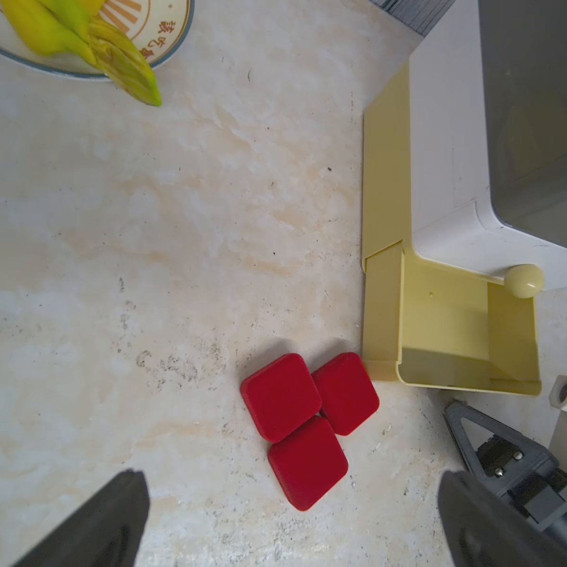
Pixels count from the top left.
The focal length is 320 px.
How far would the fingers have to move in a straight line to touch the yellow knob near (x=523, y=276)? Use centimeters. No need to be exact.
~28 centimeters.
